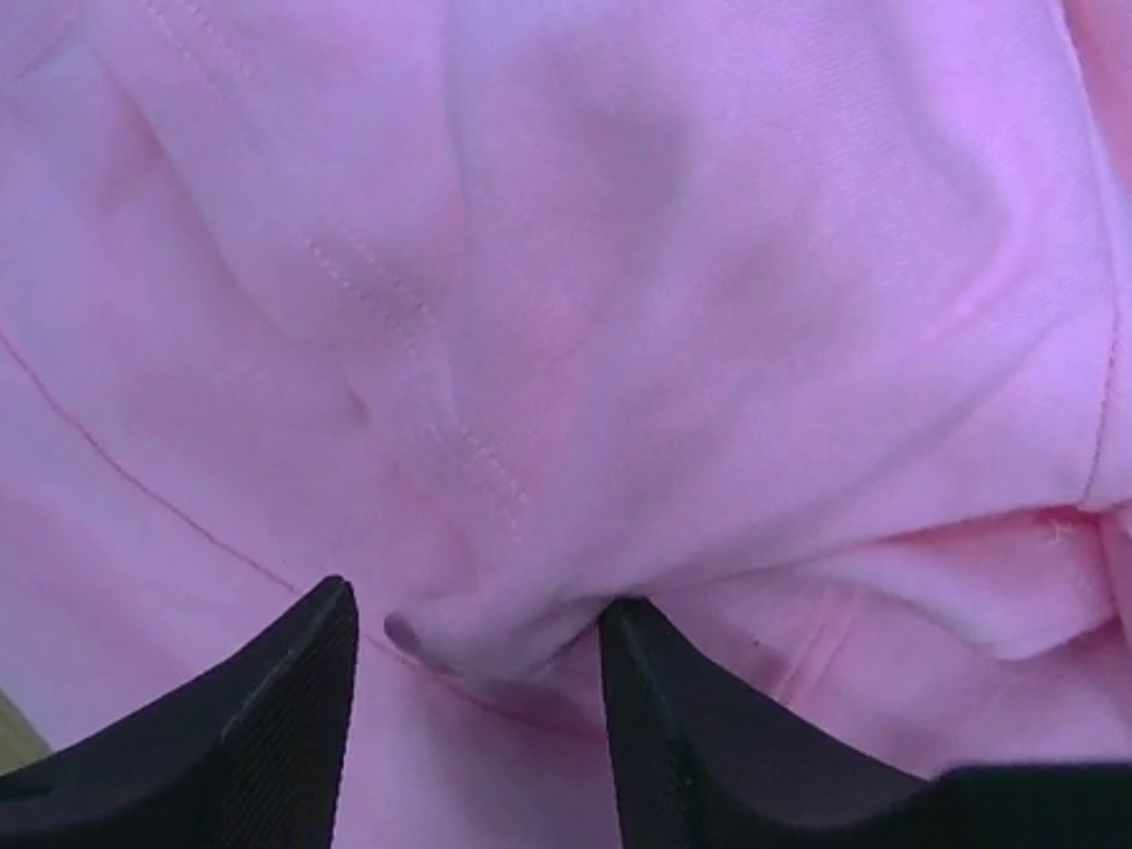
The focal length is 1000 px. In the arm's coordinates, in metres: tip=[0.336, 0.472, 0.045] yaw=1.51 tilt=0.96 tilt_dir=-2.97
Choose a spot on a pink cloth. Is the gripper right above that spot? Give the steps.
Pink cloth: at (794, 248)
Going straight down, the gripper lands at: (476, 597)
Error right in the picture ≈ 0.049 m
Error up in the picture ≈ 0.043 m
Picture right, in the arm's axes = (cos(yaw), sin(yaw)) = (cos(1.51), sin(1.51)) = (0.061, 0.998)
Picture up, in the arm's axes = (-sin(yaw), cos(yaw)) = (-0.998, 0.061)
Move = error right · picture right + error up · picture up = 0.049 · (0.061, 0.998) + 0.043 · (-0.998, 0.061) = (-0.040, 0.052) m
New position = tip + move = (0.336, 0.472) + (-0.040, 0.052) = (0.296, 0.524) m
Length of the move = √((-0.040)² + 0.052²) = 0.066 m
Lined up (within 0.02 m)? 0.066 ≥ 0.02, so no
